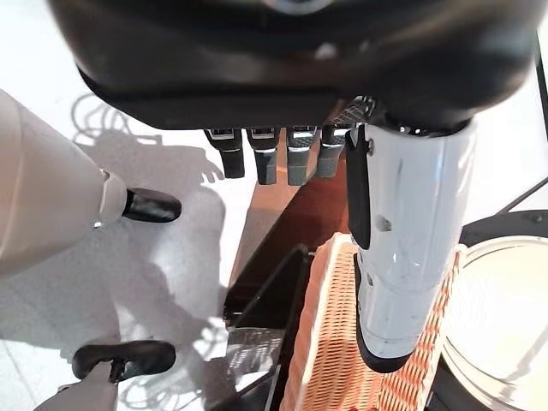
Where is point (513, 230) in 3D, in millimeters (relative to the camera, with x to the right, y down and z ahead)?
(393, 49, 469)

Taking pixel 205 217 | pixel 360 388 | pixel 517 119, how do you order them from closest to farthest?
pixel 360 388
pixel 205 217
pixel 517 119

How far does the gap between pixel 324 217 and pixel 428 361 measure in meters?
0.37

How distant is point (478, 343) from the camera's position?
0.44 meters

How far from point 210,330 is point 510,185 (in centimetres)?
131.1

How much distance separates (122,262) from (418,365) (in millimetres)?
532

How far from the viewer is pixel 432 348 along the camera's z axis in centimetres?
40.0

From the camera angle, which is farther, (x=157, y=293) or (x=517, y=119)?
(x=517, y=119)

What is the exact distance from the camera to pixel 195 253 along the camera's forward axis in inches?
22.79

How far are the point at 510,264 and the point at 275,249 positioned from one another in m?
0.41

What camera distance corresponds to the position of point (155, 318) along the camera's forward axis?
1.791 ft

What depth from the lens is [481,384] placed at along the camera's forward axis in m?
0.40

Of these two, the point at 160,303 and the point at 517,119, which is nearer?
the point at 160,303

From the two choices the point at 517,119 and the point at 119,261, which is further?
the point at 517,119

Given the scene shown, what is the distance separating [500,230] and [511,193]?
0.91 meters

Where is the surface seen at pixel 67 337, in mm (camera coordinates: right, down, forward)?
(-380, 241, 488)

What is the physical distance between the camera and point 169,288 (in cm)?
55.7

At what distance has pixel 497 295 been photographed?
460mm

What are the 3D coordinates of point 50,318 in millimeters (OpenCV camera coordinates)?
(-403, 202, 478)

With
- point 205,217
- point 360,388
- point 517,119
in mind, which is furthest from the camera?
point 517,119

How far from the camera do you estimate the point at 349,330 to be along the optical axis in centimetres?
40.7

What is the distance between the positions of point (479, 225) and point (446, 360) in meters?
0.25

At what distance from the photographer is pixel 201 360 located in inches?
22.93
